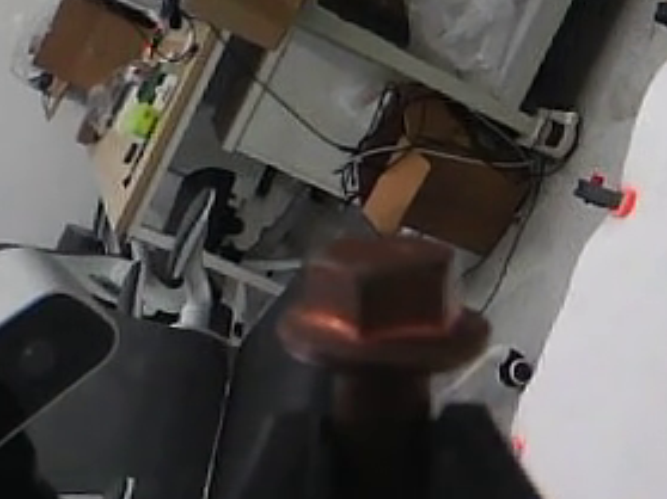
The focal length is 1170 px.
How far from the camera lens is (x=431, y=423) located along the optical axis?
11.0 cm

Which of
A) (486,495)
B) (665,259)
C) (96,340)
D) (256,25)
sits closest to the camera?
(486,495)

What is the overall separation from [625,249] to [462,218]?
6.365 ft

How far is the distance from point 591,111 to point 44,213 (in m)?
2.439

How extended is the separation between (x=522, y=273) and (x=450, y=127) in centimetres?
38.8

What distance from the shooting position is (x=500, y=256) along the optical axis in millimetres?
2644

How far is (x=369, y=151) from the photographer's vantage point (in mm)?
2803

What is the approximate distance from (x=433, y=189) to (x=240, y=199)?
1448 mm

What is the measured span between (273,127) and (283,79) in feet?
0.422

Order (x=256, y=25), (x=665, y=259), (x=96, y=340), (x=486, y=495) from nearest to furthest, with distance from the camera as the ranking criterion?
(x=486, y=495) < (x=96, y=340) < (x=665, y=259) < (x=256, y=25)

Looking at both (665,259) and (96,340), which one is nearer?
(96,340)

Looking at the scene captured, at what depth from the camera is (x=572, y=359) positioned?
69.4 cm

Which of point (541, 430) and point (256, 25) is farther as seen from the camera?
point (256, 25)

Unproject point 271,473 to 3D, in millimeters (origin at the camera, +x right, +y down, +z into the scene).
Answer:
(-5, 19, 102)

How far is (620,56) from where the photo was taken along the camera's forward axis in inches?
97.81

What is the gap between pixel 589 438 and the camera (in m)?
0.649

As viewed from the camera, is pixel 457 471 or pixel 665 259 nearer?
pixel 457 471

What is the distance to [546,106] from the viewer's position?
2727mm

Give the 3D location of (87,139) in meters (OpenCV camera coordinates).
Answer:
(-0.846, -0.379, 4.055)

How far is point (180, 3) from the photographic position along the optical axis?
7.541ft

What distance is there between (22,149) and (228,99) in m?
1.323

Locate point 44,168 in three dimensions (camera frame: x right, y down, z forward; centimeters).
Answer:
(-105.2, -29.8, 431.2)

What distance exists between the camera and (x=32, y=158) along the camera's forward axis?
169.35 inches
